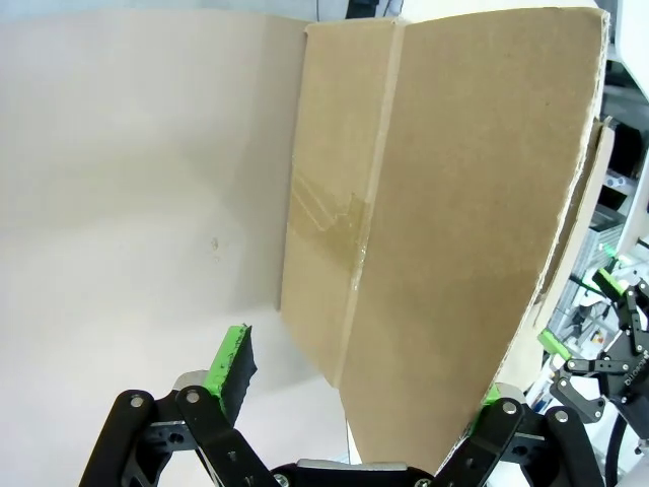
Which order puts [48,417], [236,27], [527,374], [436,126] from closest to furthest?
[436,126] → [236,27] → [48,417] → [527,374]

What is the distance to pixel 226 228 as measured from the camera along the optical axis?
0.911ft

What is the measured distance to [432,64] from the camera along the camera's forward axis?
12.8 cm

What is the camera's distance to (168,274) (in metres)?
0.27

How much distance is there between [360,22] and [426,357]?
0.17 m

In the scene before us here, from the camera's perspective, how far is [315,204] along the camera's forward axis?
0.807 feet

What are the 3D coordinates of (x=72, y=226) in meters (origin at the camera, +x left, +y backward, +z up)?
(0.173, -0.211, 0.015)

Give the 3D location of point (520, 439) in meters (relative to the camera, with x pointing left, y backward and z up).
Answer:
(-0.056, -0.084, -0.054)

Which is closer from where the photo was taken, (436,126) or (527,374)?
(436,126)

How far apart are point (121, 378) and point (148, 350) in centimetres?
4.2

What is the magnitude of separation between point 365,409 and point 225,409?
0.13 metres

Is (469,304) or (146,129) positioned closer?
(469,304)

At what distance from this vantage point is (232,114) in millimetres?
240

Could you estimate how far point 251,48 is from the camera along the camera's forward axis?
0.23m

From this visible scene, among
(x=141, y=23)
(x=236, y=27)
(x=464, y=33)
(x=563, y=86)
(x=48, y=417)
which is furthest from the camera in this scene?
(x=48, y=417)

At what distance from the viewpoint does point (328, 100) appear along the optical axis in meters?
0.21

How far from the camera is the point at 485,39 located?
101 millimetres

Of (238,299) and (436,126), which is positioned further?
(238,299)

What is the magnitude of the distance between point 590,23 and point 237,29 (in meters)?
0.21

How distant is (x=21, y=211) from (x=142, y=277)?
0.349 feet

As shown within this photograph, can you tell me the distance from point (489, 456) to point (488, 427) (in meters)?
0.01

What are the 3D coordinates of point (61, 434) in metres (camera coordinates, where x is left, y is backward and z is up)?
(0.263, -0.265, -0.186)

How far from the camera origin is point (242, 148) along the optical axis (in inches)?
10.10
